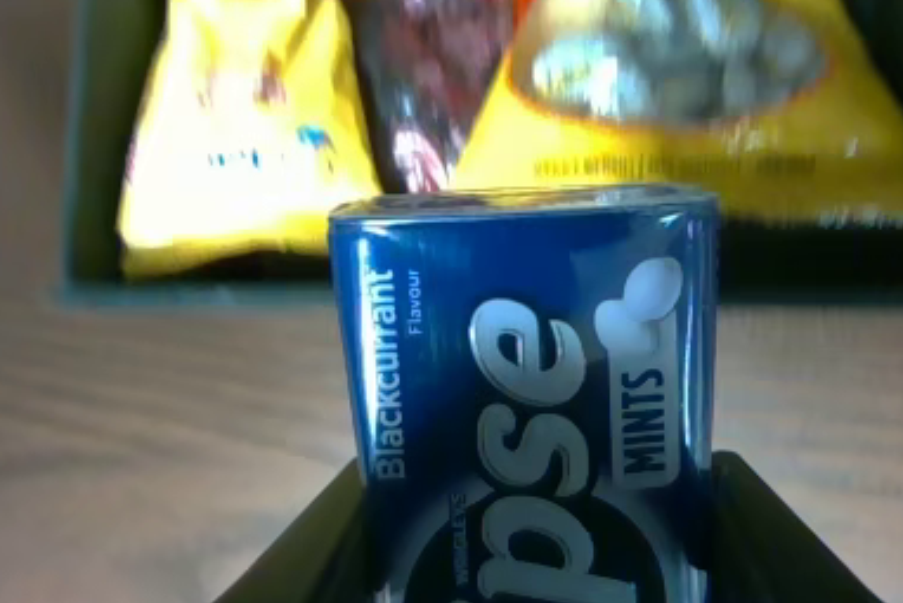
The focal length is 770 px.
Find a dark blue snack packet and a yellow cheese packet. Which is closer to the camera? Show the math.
Dark blue snack packet: pixel (528, 296), depth ≈ 7.4 cm
Yellow cheese packet: pixel (249, 159), depth ≈ 17.6 cm
Depths: 7.4 < 17.6
Closer to the camera: dark blue snack packet
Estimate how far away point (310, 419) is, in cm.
24.2
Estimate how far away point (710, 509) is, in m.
0.078
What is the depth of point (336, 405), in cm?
24.1
